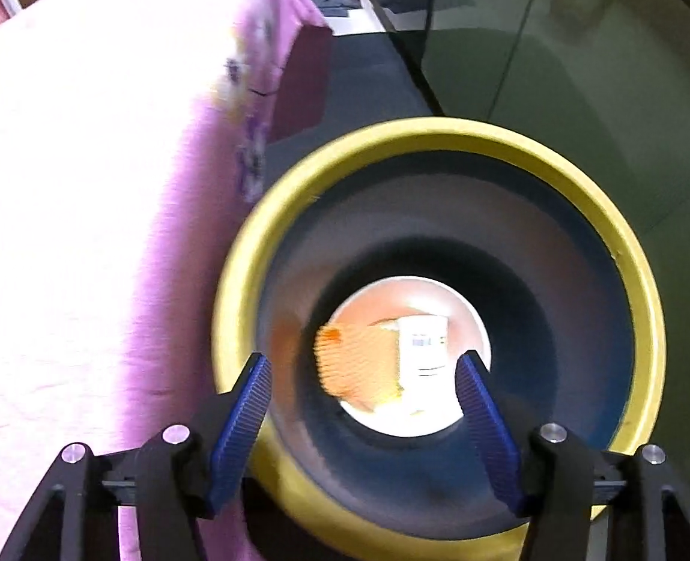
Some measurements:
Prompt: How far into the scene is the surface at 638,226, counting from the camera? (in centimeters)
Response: 36.7 centimeters or so.

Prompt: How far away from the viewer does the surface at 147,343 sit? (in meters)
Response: Roughly 0.112 meters.

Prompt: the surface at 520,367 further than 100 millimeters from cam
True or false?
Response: True.

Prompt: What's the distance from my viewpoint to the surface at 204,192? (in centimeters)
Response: Looks like 14.7 centimeters.

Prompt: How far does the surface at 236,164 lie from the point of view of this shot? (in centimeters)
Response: The camera is 18.5 centimeters from the surface at 236,164.

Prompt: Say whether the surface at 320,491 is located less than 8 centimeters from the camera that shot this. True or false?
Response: False.

